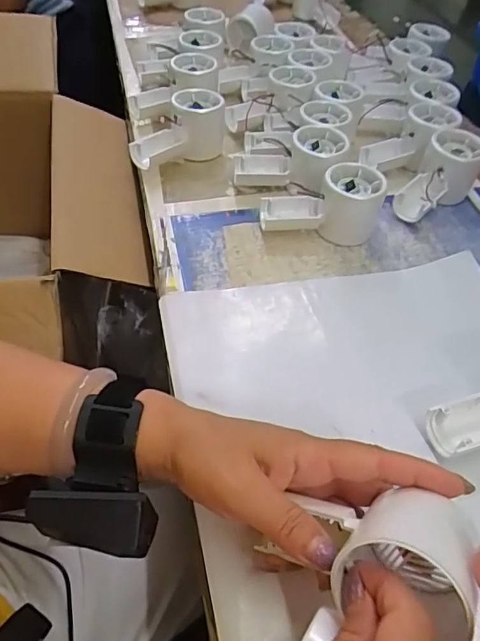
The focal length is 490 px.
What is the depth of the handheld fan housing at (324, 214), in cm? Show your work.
Edge pixels: (260, 203), (382, 203)
Physical size ≈ 11.8 cm
Size in pixels = 382 − 260 = 122 px
Depth = focal length × physical size / size in pixels = 490 × 11.8 / 122 = 47.4 cm
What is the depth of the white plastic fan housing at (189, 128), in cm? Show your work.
Edge pixels: (128, 146), (222, 146)
Physical size ≈ 10.2 cm
Size in pixels = 222 − 128 = 94 px
Depth = focal length × physical size / size in pixels = 490 × 10.2 / 94 = 53.2 cm
